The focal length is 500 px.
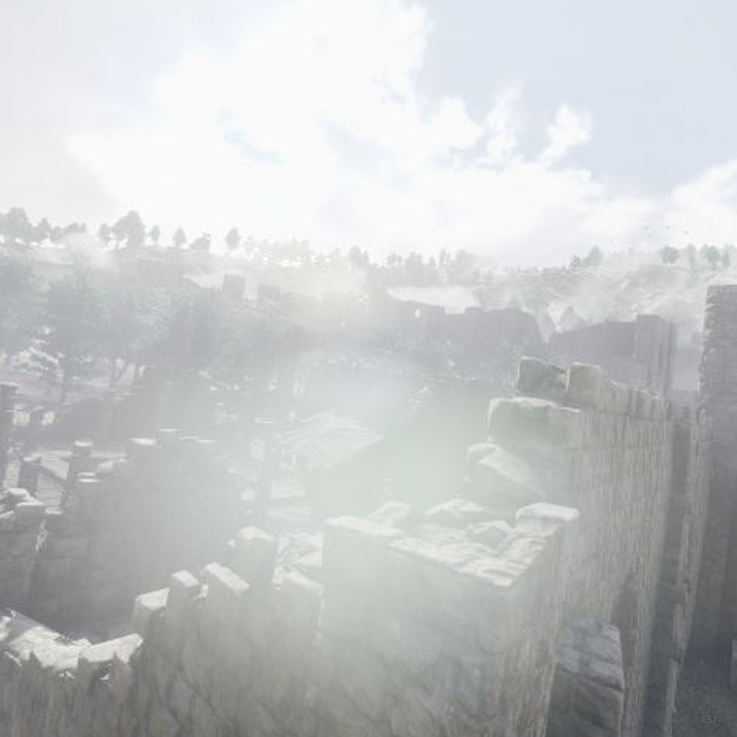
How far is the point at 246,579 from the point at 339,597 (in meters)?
1.37

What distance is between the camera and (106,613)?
11548mm

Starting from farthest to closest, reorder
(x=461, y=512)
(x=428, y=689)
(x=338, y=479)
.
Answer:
(x=338, y=479), (x=461, y=512), (x=428, y=689)

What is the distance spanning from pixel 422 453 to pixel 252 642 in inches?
698

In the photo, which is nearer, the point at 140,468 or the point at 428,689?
the point at 428,689

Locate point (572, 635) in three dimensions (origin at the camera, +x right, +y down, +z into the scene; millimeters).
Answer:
(1986, 2603, 5128)

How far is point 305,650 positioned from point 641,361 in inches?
1768

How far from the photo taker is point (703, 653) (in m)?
18.3

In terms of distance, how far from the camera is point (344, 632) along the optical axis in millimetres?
3467

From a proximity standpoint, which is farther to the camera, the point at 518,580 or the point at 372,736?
the point at 372,736

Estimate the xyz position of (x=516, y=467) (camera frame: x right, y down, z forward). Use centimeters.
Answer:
(125, 83, 435)

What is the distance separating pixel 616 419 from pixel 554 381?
1.40 metres

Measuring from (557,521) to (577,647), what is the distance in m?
2.18

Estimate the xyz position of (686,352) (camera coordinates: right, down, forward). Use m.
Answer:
(44.52, -2.39, 72.11)

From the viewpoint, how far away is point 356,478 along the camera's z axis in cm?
2868

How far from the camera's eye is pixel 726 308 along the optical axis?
18873 millimetres

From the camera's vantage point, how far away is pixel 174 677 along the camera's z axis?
5.17 m

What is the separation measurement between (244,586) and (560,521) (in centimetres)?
294

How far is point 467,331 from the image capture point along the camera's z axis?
165 ft

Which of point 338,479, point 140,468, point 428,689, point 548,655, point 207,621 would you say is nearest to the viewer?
point 428,689

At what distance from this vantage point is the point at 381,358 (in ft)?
151

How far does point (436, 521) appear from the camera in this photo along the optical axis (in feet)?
13.4

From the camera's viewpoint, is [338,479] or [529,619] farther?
[338,479]
